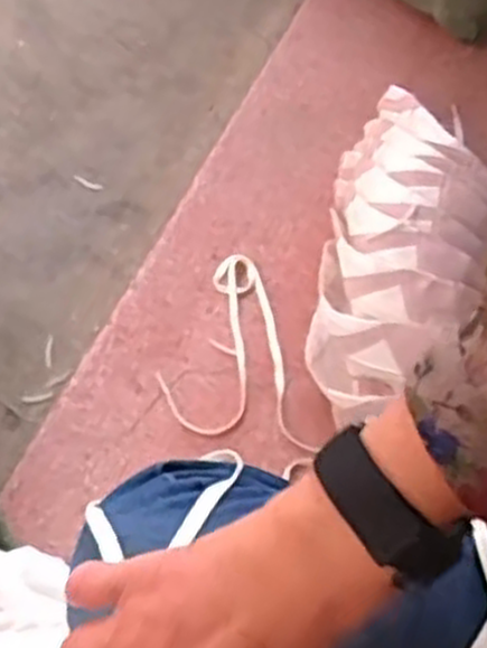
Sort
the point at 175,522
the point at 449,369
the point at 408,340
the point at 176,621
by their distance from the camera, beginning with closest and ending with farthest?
the point at 449,369 → the point at 176,621 → the point at 175,522 → the point at 408,340

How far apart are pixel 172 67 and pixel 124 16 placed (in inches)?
5.52

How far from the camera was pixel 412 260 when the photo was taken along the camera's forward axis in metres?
0.83

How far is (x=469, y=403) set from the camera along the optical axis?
0.31 m

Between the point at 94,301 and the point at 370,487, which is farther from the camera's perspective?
the point at 94,301

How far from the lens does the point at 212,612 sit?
34.8 cm

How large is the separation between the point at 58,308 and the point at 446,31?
2.020 feet

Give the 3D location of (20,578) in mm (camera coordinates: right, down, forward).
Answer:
(-151, 170, 628)

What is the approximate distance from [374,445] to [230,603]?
81 millimetres

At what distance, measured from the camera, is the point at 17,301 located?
991 mm

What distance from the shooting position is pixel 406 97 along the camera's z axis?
95.5cm

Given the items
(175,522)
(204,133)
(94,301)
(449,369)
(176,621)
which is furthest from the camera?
(204,133)

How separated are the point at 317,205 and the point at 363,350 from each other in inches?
10.31

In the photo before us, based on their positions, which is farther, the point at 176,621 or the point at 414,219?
the point at 414,219

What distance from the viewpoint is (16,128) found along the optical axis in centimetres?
108.7

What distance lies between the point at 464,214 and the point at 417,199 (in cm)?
5.1

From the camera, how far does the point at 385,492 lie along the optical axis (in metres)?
0.32

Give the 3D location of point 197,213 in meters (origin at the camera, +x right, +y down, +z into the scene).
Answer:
(-0.054, -0.131, 1.015)

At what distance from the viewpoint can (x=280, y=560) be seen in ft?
1.12

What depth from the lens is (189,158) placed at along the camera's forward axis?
1083 millimetres

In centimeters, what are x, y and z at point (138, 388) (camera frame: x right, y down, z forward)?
(-11.0, 6.6, 94.0)

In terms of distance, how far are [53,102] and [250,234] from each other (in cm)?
32.4

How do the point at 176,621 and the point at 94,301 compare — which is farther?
the point at 94,301
